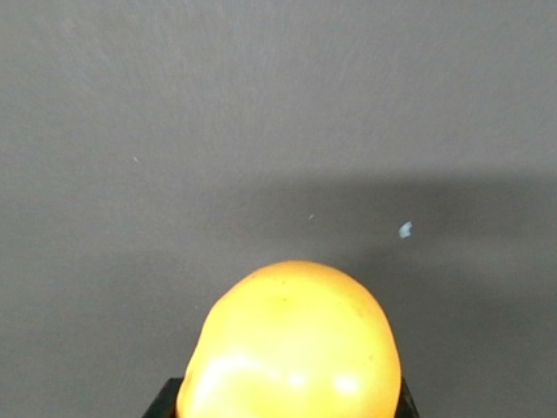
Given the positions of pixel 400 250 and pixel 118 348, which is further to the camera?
pixel 118 348

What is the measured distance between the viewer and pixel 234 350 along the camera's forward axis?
4.72 inches

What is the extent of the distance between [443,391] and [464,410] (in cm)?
1.6

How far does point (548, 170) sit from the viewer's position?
0.217 meters

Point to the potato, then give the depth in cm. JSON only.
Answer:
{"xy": [289, 370], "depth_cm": 11.4}

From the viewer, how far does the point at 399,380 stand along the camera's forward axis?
12.7 cm

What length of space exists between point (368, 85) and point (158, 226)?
11.3 centimetres

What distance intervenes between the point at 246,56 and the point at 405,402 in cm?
15.3

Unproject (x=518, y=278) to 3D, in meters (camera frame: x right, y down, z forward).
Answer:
(0.113, 0.033, 0.228)

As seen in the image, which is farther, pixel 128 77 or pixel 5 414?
pixel 5 414

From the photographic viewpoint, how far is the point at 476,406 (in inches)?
9.52

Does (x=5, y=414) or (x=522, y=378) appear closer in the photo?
(x=522, y=378)

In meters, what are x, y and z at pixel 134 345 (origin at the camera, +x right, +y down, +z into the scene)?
(-0.070, 0.067, 0.250)

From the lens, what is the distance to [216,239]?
9.29 inches

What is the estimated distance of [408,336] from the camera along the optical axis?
238mm

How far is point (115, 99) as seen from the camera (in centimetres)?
22.7

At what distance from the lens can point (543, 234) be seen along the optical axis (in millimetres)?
223

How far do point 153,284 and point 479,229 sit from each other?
0.154 metres
